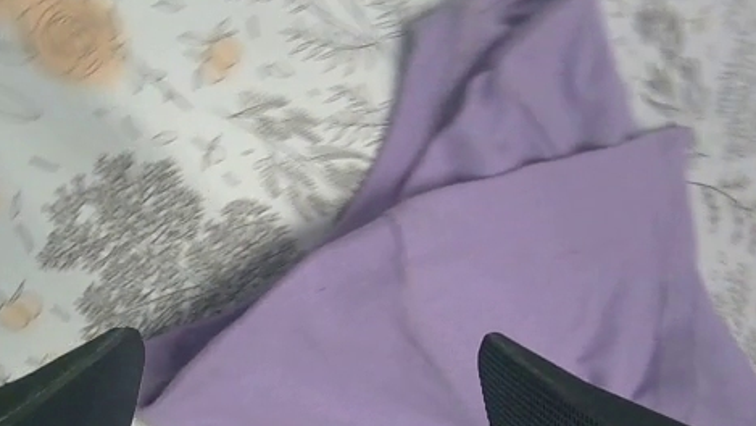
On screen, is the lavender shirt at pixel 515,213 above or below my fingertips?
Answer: The lavender shirt at pixel 515,213 appears above the fingertips in the picture.
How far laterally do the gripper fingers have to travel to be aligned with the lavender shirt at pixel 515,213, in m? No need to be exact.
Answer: Should be 0.10 m right.
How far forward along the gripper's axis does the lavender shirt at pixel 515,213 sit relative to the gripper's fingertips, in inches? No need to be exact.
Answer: 5 in forward.
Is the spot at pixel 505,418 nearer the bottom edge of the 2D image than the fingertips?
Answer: Yes.
